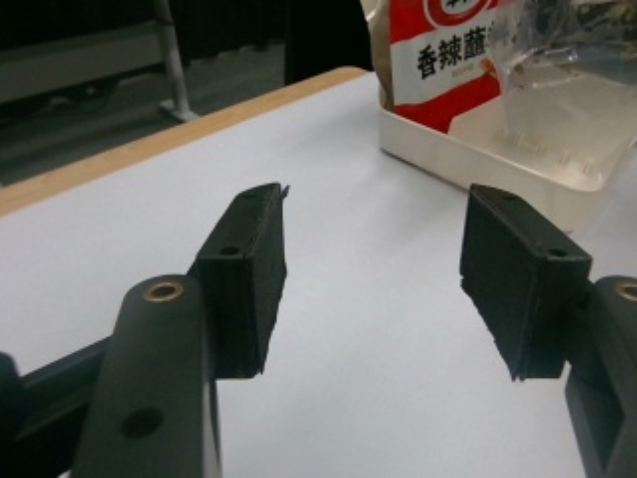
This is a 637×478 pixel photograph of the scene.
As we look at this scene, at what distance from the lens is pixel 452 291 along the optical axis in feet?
1.00

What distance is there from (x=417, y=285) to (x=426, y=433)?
0.356 ft

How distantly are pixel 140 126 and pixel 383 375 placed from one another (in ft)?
6.07

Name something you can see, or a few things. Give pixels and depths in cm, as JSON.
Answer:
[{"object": "tray", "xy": [566, 164], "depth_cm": 42.5}]

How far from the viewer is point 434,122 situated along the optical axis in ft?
1.35

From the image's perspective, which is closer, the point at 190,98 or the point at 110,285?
the point at 110,285

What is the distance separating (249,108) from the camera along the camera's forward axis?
570 mm

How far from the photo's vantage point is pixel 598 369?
71 mm

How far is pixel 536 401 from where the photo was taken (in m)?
0.24

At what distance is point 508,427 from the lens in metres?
0.23

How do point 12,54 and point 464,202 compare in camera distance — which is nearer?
point 464,202

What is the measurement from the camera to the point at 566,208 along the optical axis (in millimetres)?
328

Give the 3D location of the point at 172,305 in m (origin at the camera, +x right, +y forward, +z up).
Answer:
(-0.024, 0.073, -0.011)

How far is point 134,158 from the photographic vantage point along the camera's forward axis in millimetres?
469

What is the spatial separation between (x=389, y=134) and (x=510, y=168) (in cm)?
12.9

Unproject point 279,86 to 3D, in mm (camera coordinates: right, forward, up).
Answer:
(-195, 2238, 783)

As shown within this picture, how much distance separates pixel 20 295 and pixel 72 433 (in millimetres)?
286

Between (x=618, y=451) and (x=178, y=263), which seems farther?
(x=178, y=263)
